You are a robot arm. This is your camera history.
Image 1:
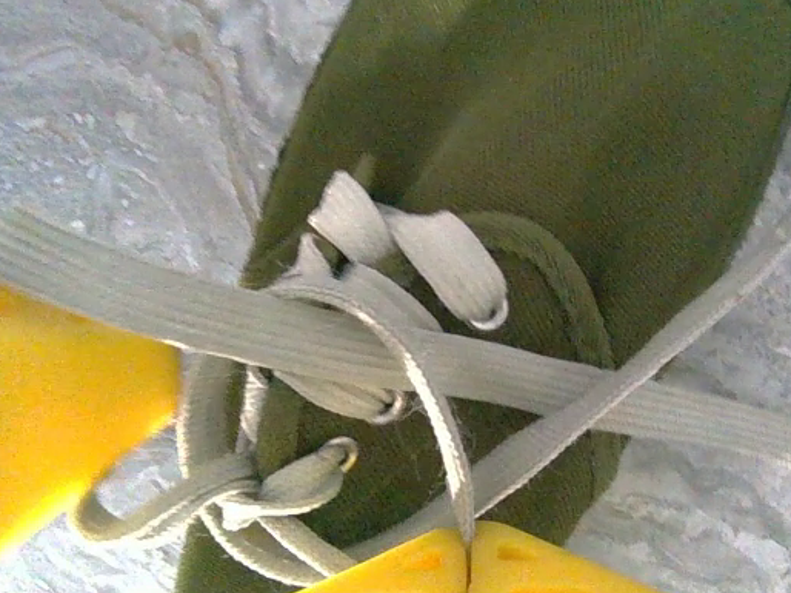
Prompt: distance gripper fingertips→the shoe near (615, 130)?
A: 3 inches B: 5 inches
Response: A

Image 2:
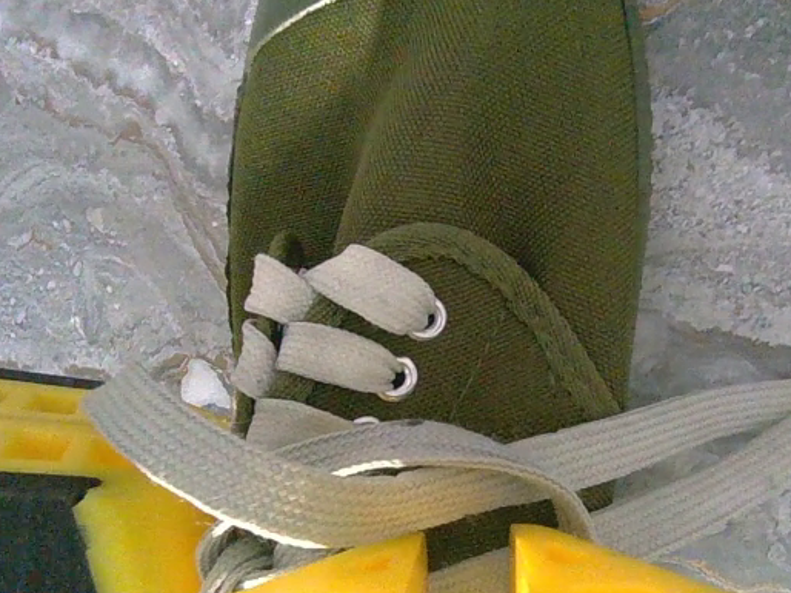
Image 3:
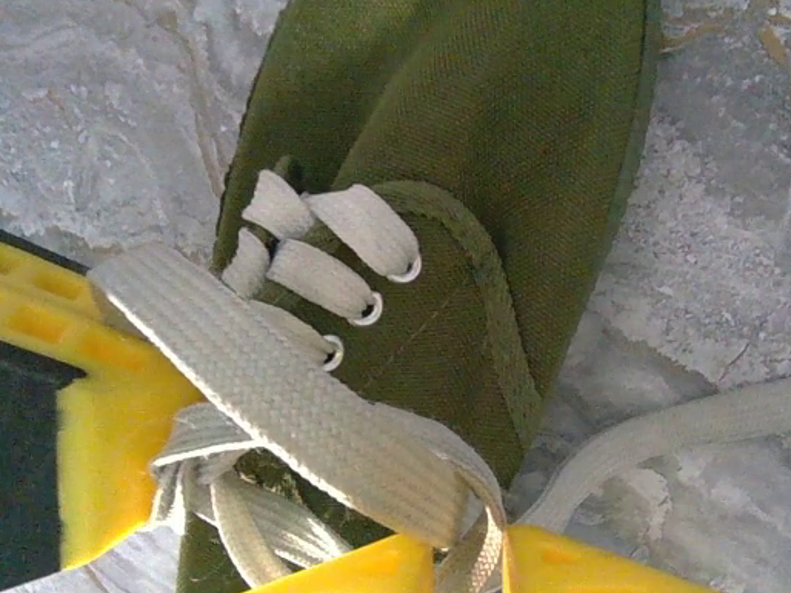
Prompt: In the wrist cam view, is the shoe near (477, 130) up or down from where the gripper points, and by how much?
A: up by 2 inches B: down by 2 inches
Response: A

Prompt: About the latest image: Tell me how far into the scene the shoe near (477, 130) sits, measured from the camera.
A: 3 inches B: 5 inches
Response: B

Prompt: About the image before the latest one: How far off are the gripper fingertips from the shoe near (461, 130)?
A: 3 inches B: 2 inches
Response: A

